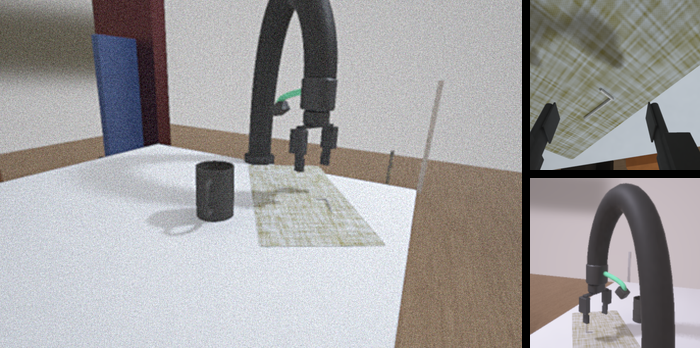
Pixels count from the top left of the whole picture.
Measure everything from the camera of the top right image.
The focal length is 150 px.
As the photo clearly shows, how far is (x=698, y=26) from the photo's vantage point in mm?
155

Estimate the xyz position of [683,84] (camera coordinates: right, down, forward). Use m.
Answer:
(0.092, 0.000, 0.200)

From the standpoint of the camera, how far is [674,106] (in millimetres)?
224

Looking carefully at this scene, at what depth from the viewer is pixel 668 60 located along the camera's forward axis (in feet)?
0.59

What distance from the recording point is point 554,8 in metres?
0.15

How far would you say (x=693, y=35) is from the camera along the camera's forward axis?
16.0 centimetres

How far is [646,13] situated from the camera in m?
0.15

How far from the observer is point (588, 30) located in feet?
0.53

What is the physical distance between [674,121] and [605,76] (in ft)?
0.46

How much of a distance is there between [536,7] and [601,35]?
0.218 feet

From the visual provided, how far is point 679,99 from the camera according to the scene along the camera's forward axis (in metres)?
0.22

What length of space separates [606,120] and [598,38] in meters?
0.13

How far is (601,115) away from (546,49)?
122 millimetres

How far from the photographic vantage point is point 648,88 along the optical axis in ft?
0.67

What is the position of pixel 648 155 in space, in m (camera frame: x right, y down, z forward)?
(0.322, 0.669, 1.423)

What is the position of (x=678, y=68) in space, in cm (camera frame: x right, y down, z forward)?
(7.9, -2.0, 18.5)
